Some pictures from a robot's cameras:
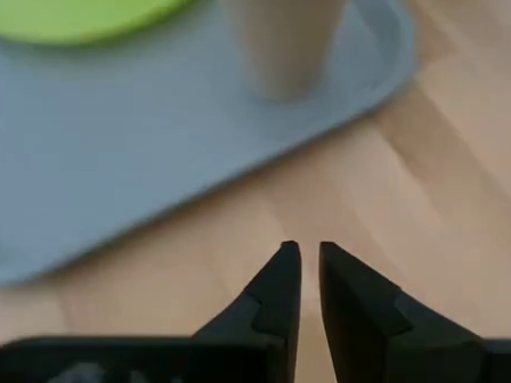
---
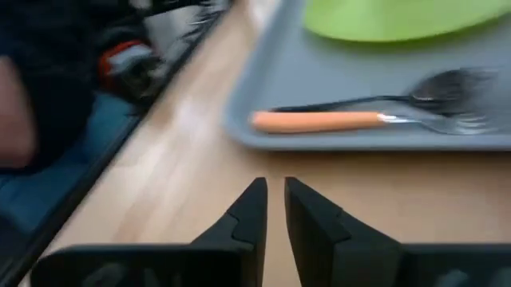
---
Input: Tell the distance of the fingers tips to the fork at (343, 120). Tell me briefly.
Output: 0.119 meters.
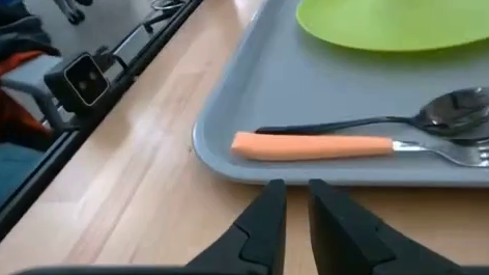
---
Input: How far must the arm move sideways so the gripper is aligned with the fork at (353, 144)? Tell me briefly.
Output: Close to 0.044 meters right.
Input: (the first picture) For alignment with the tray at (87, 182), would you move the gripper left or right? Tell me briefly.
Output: Left, as far as I can tell.
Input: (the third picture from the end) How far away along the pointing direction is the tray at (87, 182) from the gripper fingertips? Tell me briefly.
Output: Something like 0.128 meters.
